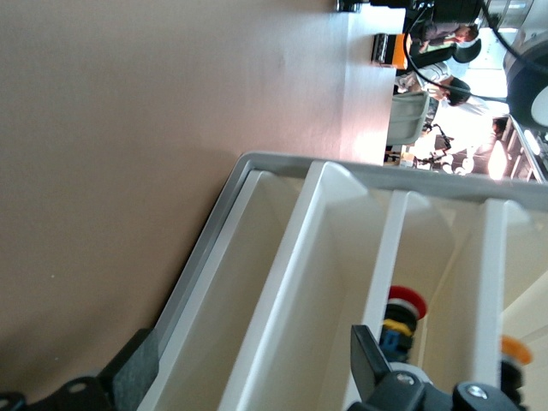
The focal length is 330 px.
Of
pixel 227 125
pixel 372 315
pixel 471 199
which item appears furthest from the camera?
pixel 227 125

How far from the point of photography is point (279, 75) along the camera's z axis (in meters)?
0.368

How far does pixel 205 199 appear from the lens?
283mm

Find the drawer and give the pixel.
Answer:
(248, 325)

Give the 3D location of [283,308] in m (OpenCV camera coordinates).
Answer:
(0.005, 0.072, 0.242)

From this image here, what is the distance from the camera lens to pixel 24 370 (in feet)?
0.545

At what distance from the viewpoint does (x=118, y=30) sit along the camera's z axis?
179 mm

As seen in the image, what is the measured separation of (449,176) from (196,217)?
0.667 feet

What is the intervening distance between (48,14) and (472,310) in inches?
11.15

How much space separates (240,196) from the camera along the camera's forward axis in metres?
0.294

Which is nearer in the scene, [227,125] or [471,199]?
[471,199]

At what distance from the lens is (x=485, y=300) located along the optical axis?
0.204 meters

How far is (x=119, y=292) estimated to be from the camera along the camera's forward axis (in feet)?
0.703

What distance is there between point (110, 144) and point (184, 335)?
0.142m

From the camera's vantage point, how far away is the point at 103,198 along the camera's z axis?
190 millimetres

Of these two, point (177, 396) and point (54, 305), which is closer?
point (54, 305)

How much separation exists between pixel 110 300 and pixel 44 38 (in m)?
0.148

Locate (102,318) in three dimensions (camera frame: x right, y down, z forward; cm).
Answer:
(-10.9, 6.8, 20.5)
